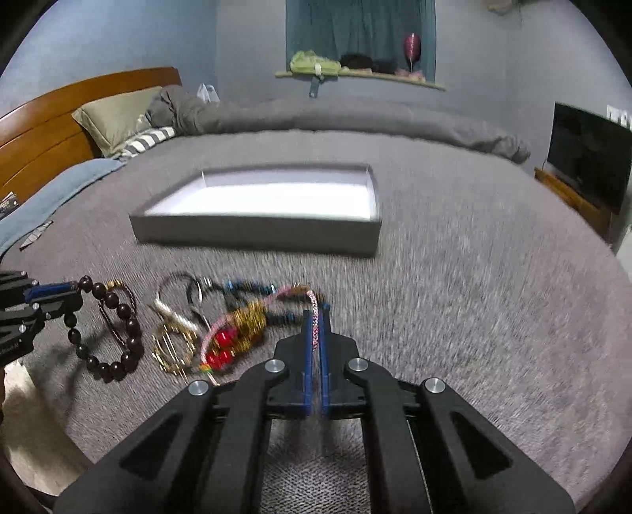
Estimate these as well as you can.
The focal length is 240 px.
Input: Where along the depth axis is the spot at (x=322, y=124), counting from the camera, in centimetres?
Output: Around 80.0 cm.
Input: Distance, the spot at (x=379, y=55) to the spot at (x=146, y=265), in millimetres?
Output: About 3051 mm.
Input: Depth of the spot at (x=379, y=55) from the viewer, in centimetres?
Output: About 196.7 cm from the camera.
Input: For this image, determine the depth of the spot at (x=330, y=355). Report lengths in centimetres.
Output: The camera is 8.8 cm from the spot at (x=330, y=355).
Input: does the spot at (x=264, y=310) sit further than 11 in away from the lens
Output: Nope
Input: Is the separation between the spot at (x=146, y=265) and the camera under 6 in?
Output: Nope
